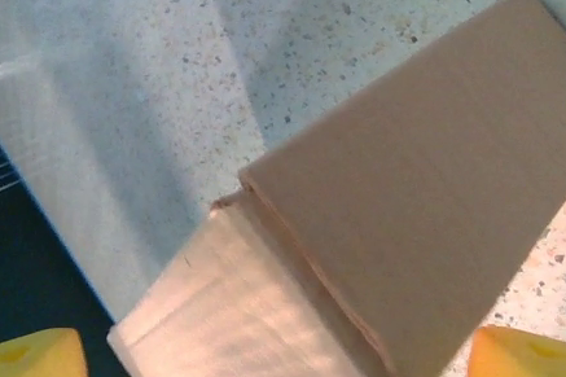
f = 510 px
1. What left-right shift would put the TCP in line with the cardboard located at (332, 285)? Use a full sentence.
The off-center distance of the cardboard located at (332, 285) from the gripper centerline is 8 millimetres right.
